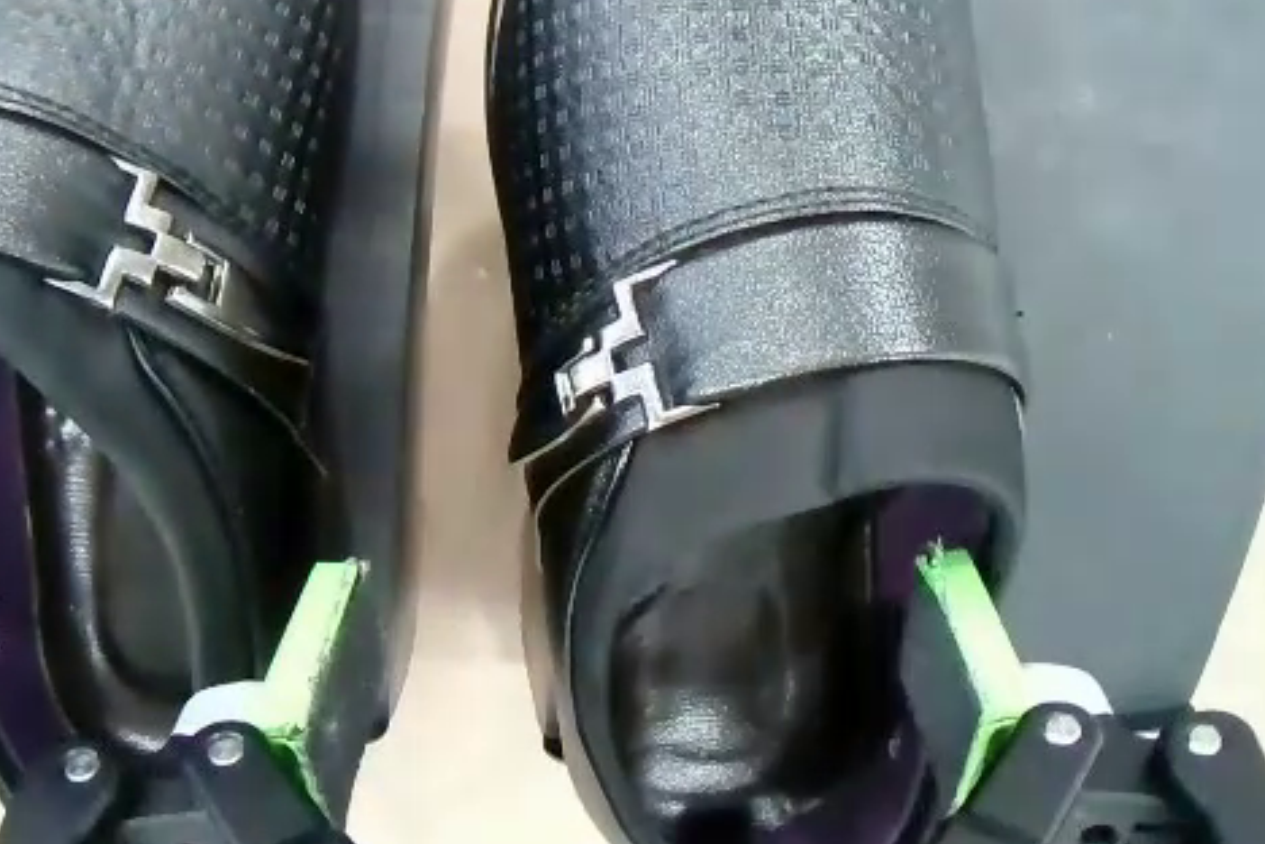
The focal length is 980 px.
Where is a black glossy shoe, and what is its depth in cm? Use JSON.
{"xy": [739, 150], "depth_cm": 14.0}
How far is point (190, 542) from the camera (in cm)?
13.6
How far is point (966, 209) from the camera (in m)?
0.141
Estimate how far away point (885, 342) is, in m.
0.127
